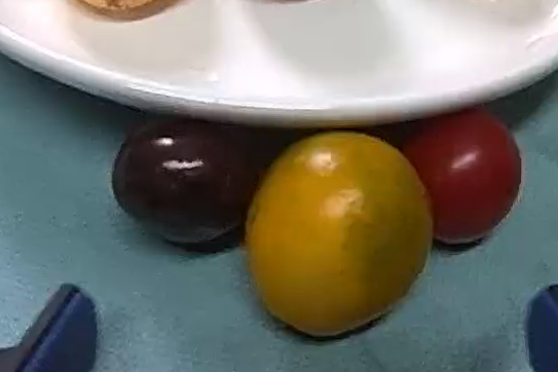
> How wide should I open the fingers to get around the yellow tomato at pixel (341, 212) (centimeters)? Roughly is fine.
approximately 4 centimeters
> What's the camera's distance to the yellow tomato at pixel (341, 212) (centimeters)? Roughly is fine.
approximately 12 centimeters
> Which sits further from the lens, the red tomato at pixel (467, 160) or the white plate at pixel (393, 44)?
the white plate
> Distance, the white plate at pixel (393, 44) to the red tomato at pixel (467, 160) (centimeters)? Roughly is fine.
approximately 6 centimeters
